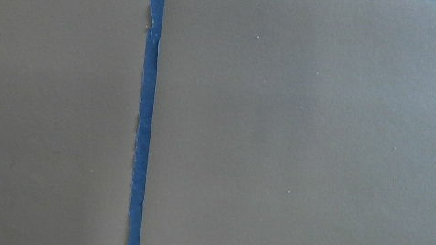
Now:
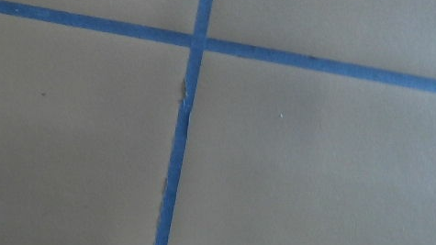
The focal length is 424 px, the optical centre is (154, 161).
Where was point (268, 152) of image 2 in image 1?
[246, 79]
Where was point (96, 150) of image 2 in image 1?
[62, 92]
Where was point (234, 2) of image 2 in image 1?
out of view
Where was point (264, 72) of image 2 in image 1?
out of view
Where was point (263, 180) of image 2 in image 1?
[242, 109]
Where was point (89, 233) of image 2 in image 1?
[62, 180]
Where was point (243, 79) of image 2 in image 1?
[214, 0]
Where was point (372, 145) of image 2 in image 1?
[357, 62]
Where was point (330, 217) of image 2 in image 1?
[316, 144]
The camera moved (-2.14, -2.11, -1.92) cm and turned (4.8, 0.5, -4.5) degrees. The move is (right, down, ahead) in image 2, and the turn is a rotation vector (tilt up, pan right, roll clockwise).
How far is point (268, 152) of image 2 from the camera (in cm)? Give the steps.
Match in image 1: (246, 79)
Lens distortion: small
Corrected for the turn = (246, 79) rotated by (-4.8, -0.5, 4.5) degrees = (246, 123)
Parallax in y = 123 − 152 = -29 px
Pixels from centre = 123 − 161 = -38 px
Depth = (focal length × move down − pixels from centre × move ahead) / parallax = (424 × (-2.11) − (-38) × (-1.92)) / (-29) = (-894.64 − 72.96) / (-29) = -967.6 / (-29) = 33.4 cm
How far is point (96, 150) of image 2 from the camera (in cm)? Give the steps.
Match in image 1: (62, 92)
Lens distortion: small
Corrected for the turn = (62, 92) rotated by (-4.8, -0.5, 4.5) degrees = (63, 121)
Parallax in x = 63 − 96 = -33 px
Pixels from centre = 63 − 154 = -91 px
Depth = (focal length × move right − pixels from centre × move ahead) / parallax = (424 × (-2.14) − (-91) × (-1.92)) / (-33) = (-907.36 − 174.72) / (-33) = -1082.08 / (-33) = 32.8 cm
